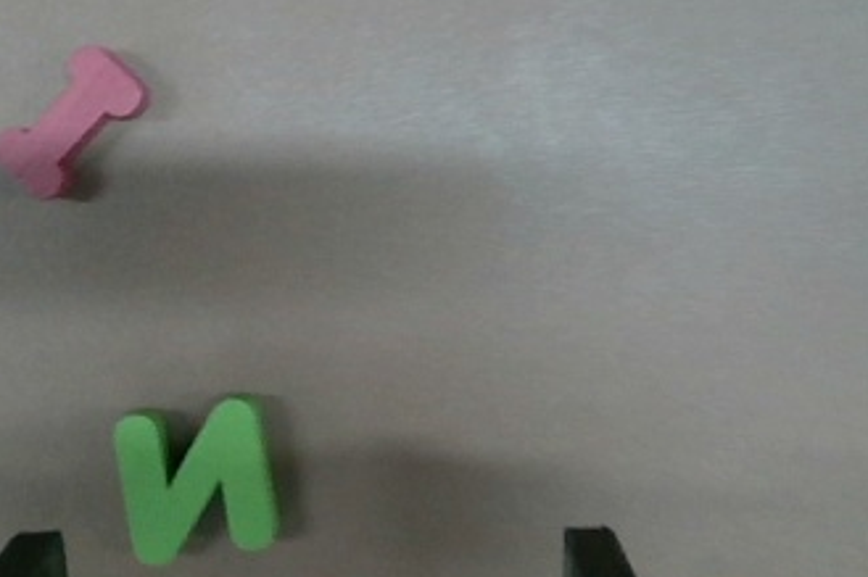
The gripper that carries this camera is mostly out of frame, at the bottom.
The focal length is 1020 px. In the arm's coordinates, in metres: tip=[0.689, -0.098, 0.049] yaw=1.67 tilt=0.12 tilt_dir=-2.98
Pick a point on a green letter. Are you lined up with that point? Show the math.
Green letter: pixel (228, 459)
Spot straight below the gripper: (332, 472)
Offset right in the picture: about -0.022 m
Offset up in the picture: about 0.004 m
Picture right, in the arm's axes = (cos(yaw), sin(yaw)) = (cos(1.67), sin(1.67)) = (-0.099, 0.995)
Picture up, in the arm's axes = (-sin(yaw), cos(yaw)) = (-0.995, -0.099)
Move = offset right * picture right + offset up * picture up = -0.022 * (-0.099, 0.995) + 0.004 * (-0.995, -0.099) = (-0.002, -0.022) m
Goal = tip + move = (0.689, -0.098) + (-0.002, -0.022) = (0.687, -0.120) m
Distance to move = sqrt((-0.002)^2 + (-0.022)^2) = 0.022 m
Lined up (within 0.02 m)? 0.022 >= 0.02, so no
